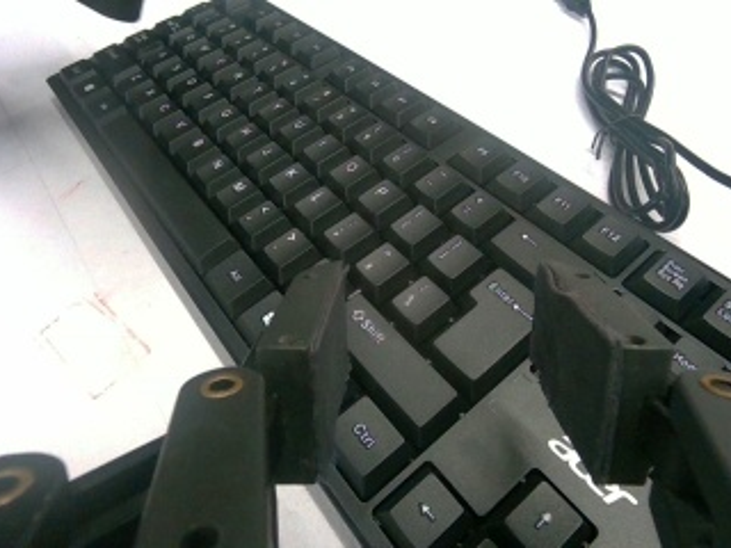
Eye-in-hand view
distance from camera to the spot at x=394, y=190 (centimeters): 18.0
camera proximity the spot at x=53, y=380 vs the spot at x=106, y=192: spot at x=53, y=380
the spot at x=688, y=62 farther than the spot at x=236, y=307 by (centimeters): 7.9
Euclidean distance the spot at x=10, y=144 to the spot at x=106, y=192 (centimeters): 8.0
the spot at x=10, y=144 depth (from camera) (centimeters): 27.1
